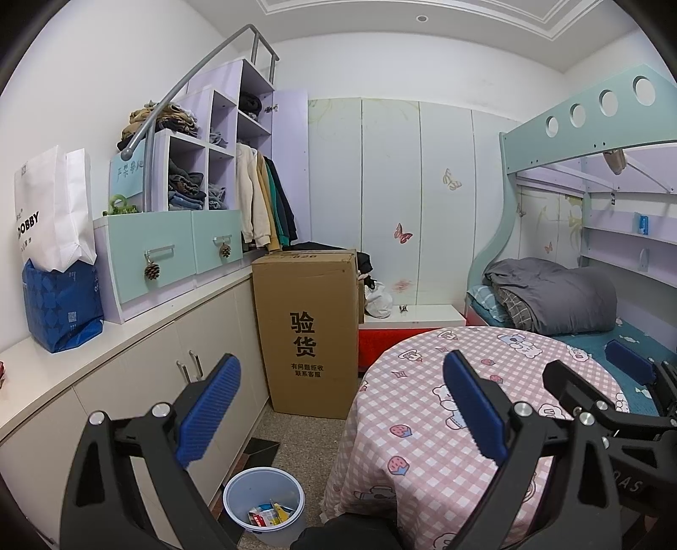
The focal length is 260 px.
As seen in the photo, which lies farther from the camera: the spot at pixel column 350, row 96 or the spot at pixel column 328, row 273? The spot at pixel column 350, row 96
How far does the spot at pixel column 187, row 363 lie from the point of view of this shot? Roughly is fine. 66 cm
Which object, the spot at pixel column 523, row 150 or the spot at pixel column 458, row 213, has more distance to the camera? The spot at pixel column 458, row 213
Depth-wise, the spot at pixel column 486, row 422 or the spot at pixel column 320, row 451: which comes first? The spot at pixel column 486, row 422
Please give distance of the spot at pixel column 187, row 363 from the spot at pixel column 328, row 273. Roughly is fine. 63 cm
